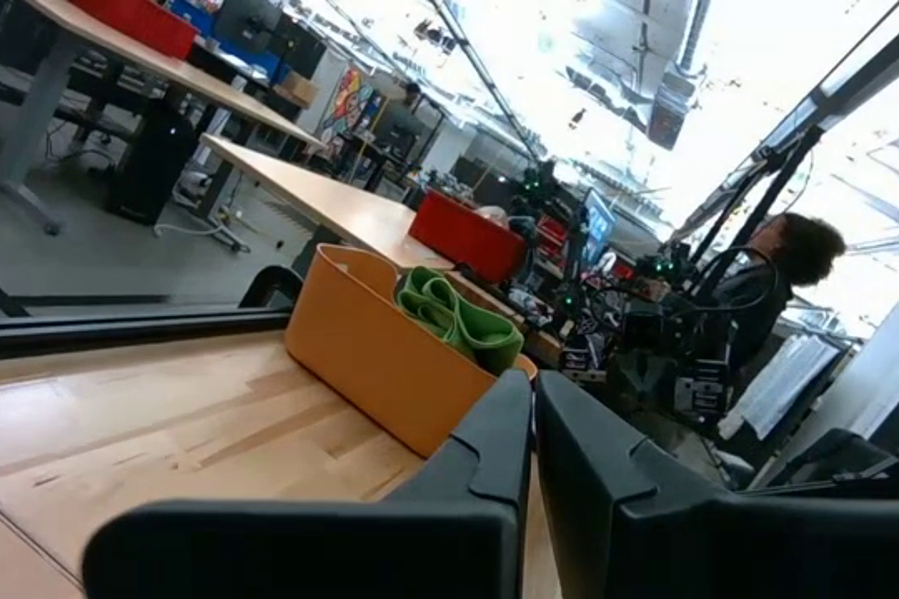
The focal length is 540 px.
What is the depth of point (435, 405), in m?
0.54
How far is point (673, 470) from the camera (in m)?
0.07
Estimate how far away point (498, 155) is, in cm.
526.4
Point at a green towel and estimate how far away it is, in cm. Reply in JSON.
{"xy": [486, 338], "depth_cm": 54.6}
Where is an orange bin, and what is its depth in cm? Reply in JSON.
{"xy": [378, 358], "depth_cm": 55.4}
